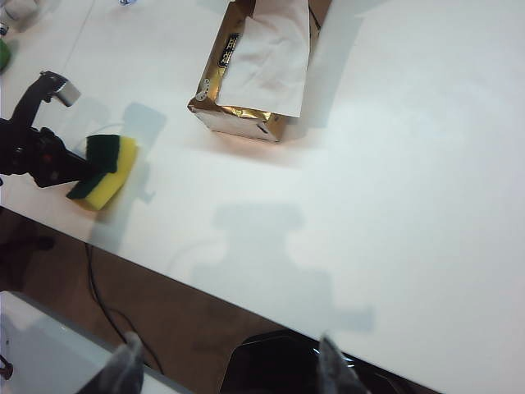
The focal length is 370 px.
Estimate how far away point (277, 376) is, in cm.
98.6
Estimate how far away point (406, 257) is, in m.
0.319
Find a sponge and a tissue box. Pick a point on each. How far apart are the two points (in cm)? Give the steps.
Sponge: at (111, 153), depth: about 48.8 cm
Tissue box: at (244, 122), depth: about 38.2 cm
Gap across the image: about 18.0 cm
Depth gap = 48.8 - 38.2 = 10.6 cm
Distance = sqrt(gap across the image^2 + depth gap^2) = sqrt(18.0^2 + 10.6^2) = 20.9 cm
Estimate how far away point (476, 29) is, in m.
0.348
